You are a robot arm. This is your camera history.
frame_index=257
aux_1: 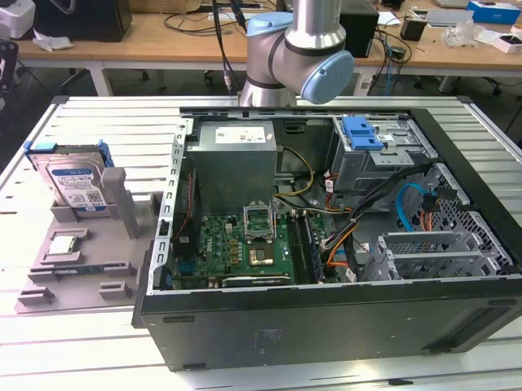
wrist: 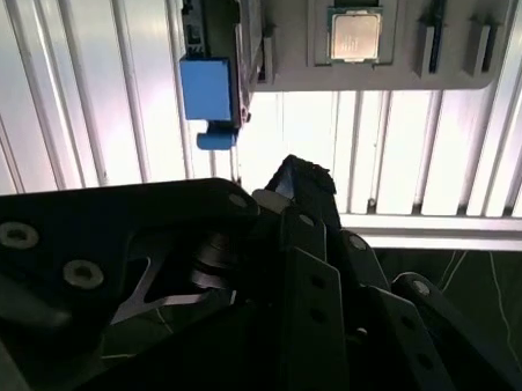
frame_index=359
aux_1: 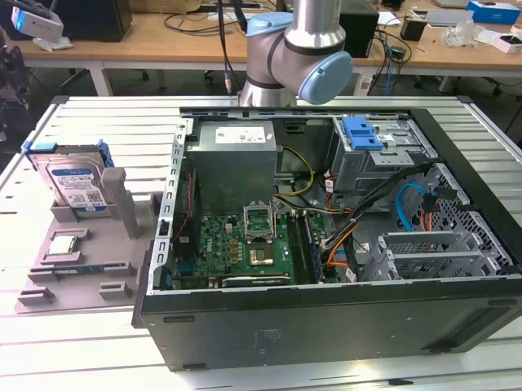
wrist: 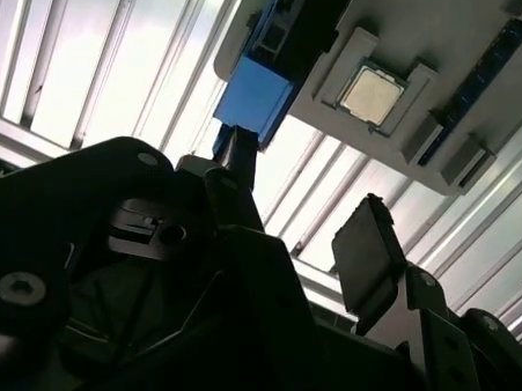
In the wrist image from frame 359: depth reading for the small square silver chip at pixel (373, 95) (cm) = 30.7
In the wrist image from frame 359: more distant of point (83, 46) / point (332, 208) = point (332, 208)
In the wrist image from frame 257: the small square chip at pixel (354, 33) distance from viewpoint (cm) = 31.7
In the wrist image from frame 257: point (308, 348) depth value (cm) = 7.3
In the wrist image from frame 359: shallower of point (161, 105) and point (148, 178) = point (148, 178)
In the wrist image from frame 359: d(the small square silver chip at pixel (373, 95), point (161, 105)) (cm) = 15.3
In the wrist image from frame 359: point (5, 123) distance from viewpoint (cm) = 35.7
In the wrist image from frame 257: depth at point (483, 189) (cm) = 39.0
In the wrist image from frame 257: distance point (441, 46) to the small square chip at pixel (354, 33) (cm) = 5.8
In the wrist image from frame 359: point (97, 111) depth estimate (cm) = 35.0
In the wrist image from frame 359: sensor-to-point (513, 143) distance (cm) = 33.8
